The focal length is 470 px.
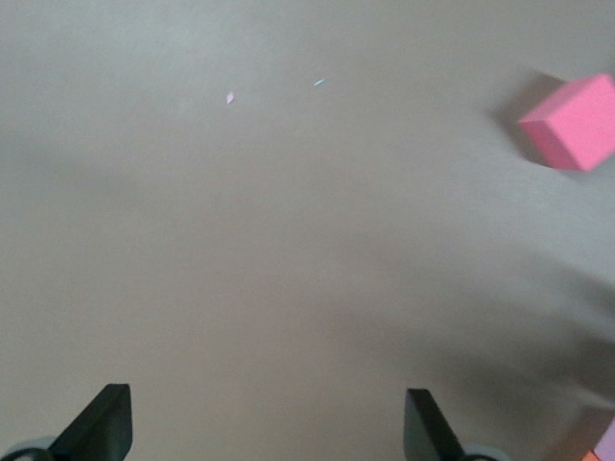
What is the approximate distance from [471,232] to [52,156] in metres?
0.443

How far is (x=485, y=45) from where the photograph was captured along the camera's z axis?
1.475 feet

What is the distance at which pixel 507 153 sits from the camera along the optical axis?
469mm

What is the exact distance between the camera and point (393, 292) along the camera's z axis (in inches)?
19.66

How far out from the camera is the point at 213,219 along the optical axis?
0.488 meters

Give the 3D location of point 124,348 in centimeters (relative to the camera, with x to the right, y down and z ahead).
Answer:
(-20.7, 13.4, 51.9)

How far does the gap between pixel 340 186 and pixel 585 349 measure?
1.057 ft

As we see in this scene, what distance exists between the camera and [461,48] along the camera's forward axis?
17.75 inches

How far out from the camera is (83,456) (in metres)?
0.115

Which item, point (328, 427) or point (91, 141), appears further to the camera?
point (328, 427)

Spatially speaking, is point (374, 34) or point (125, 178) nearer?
point (374, 34)

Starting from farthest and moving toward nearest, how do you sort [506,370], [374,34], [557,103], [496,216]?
[506,370], [496,216], [374,34], [557,103]

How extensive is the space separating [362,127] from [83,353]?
397 mm

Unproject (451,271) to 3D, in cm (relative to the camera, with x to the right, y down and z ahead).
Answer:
(15.1, 4.4, 49.4)

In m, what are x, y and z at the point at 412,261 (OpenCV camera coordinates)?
(0.110, 0.032, 0.492)

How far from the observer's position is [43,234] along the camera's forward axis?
19.50 inches

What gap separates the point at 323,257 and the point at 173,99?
22.3cm

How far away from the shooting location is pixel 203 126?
47.0 cm

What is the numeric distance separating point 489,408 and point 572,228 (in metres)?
0.218

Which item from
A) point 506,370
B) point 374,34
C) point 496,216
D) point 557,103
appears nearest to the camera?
point 557,103

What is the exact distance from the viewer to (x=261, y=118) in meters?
0.467

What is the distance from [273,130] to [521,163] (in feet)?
0.827

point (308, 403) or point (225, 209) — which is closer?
point (225, 209)
